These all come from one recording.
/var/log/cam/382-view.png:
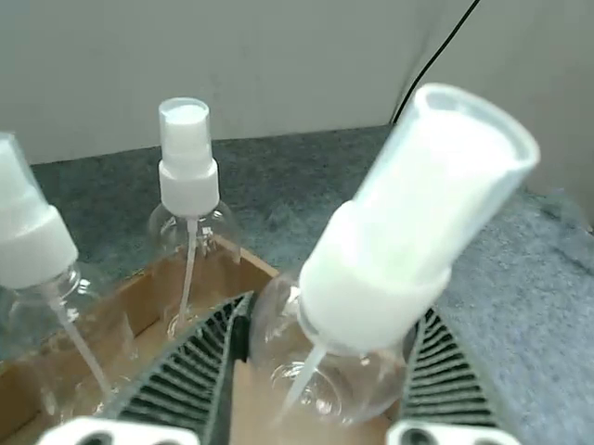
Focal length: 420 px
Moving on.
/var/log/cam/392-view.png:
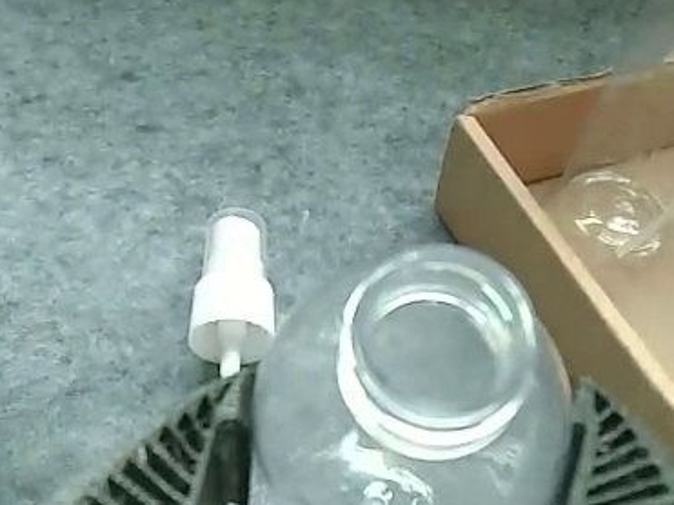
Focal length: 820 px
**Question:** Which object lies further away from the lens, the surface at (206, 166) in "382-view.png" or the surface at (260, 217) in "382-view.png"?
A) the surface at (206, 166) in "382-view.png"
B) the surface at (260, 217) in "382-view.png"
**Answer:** B

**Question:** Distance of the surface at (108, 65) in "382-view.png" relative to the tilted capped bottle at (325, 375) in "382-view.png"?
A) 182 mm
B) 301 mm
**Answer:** B

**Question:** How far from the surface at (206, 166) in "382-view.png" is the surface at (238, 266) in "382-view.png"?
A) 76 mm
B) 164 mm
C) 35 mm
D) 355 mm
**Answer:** A

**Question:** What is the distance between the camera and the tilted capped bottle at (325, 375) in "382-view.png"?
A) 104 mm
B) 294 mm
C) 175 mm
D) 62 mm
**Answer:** A

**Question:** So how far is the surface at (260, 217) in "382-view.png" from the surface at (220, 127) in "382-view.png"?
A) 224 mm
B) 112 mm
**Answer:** B

